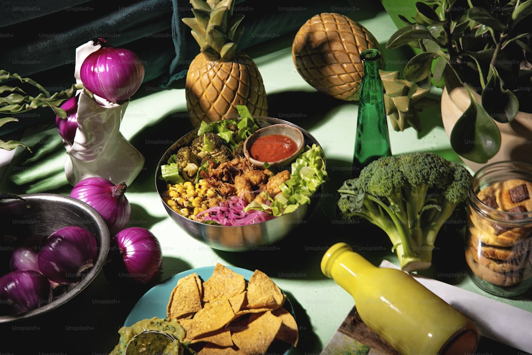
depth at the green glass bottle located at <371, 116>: 41 inches.
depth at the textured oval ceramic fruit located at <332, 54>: 49 inches.
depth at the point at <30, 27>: 50 inches.
